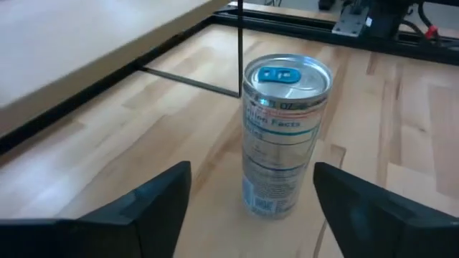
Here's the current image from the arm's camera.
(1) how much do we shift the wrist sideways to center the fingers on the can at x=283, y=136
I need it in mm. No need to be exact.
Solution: Centering the tool tip on the can at x=283, y=136 calls for a sideways translation of 22 millimeters to the right.
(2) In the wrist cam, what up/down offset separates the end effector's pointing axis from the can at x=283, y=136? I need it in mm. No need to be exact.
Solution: The vertical component of the can at x=283, y=136's offset from the gripper axis, in the wrist image, is 4 millimeters up.
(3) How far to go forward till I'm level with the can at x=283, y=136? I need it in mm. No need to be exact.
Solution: The approach depth from the fingertips to the can at x=283, y=136 is about 36 millimeters.
